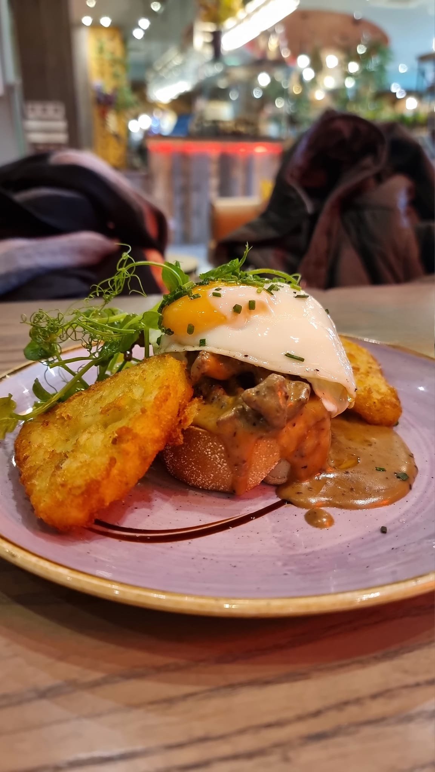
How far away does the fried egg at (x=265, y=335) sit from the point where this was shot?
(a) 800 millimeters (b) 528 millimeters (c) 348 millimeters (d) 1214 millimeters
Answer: (c)
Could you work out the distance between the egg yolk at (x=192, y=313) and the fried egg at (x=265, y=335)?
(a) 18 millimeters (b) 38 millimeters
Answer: (b)
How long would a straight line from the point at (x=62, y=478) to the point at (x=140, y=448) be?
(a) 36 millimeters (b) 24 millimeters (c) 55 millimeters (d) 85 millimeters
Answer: (a)
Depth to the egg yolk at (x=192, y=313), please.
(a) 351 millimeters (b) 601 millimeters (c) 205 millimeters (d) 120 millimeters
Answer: (a)
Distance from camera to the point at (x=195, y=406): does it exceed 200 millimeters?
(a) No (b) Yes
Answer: (b)
